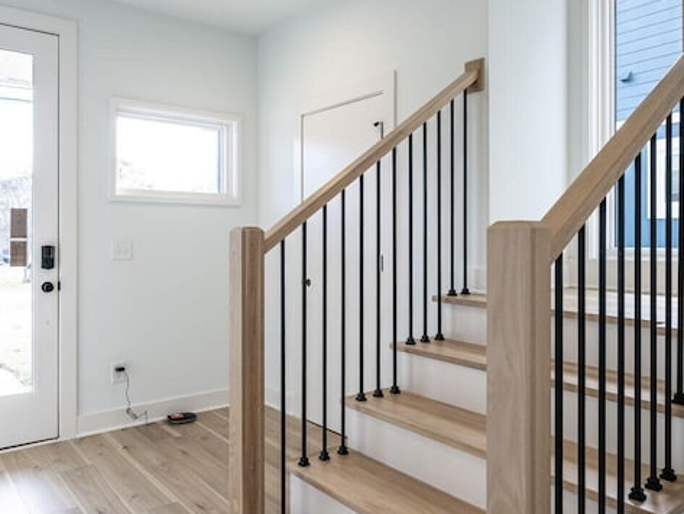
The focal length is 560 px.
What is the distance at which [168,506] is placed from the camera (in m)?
2.54

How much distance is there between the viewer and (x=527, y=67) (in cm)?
269

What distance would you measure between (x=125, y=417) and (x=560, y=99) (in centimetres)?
317

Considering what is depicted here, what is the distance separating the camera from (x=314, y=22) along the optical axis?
3.55m

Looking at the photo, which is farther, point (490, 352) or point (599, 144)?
point (599, 144)

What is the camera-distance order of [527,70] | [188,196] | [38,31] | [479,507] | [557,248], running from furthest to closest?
[188,196] → [38,31] → [527,70] → [479,507] → [557,248]

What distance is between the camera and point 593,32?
284 centimetres

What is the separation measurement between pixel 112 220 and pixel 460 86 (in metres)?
2.29

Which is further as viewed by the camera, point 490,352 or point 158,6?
point 158,6

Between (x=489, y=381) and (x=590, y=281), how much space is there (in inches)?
81.2

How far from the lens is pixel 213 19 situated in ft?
12.3

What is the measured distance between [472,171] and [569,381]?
1.14 m

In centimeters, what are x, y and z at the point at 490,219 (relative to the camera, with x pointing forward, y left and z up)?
(252, -67, 17)

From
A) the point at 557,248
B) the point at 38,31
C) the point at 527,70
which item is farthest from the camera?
the point at 38,31

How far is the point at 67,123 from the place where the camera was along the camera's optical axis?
10.8ft

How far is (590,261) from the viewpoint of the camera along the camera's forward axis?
9.62 feet

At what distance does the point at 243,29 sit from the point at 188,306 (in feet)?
6.52

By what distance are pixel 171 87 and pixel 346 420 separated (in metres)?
2.50

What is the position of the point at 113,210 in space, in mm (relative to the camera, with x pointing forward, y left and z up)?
(3505, 1433, 293)

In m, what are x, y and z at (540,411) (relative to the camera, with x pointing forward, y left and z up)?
(1.05, -0.37, -0.28)

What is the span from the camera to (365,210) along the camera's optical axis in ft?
10.5

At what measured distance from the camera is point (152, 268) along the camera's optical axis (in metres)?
3.67

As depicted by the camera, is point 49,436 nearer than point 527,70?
No
